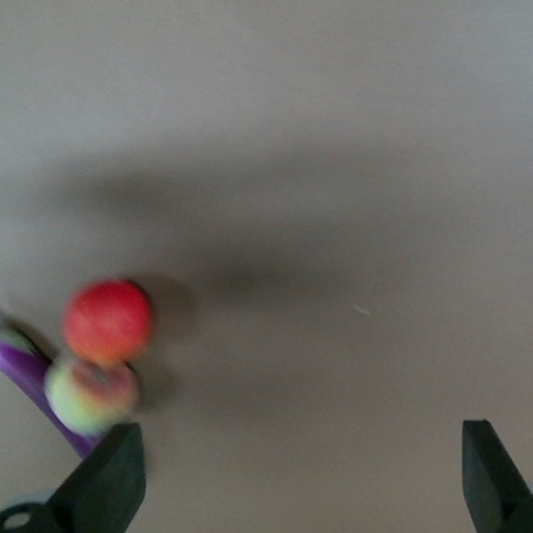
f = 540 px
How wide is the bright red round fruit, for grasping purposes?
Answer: The width across the bright red round fruit works out to 84 mm.
